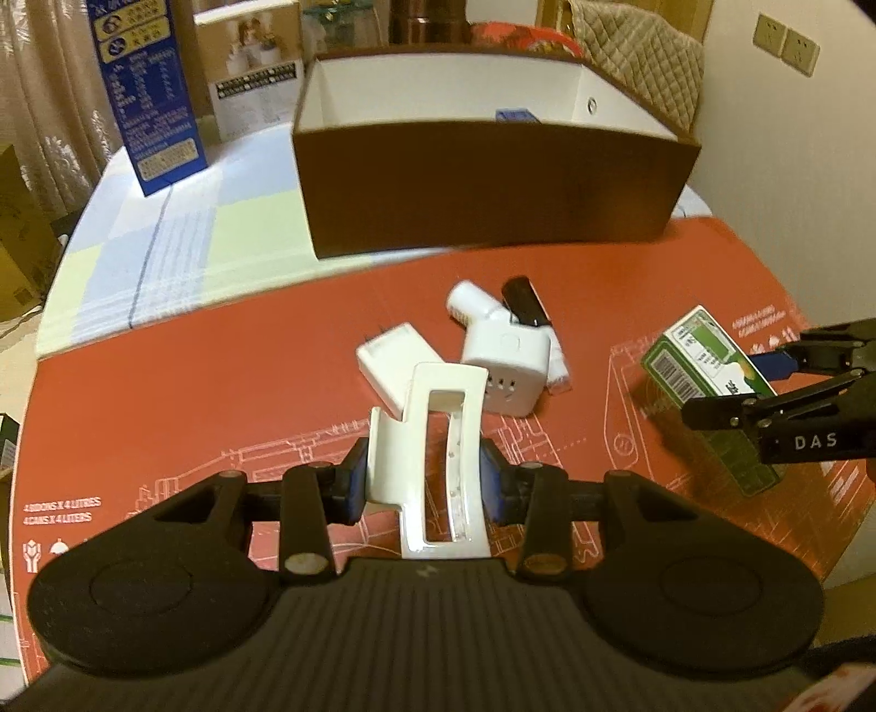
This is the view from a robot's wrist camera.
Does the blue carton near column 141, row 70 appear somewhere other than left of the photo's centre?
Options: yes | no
no
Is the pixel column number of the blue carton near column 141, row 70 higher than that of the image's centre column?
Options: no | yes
no
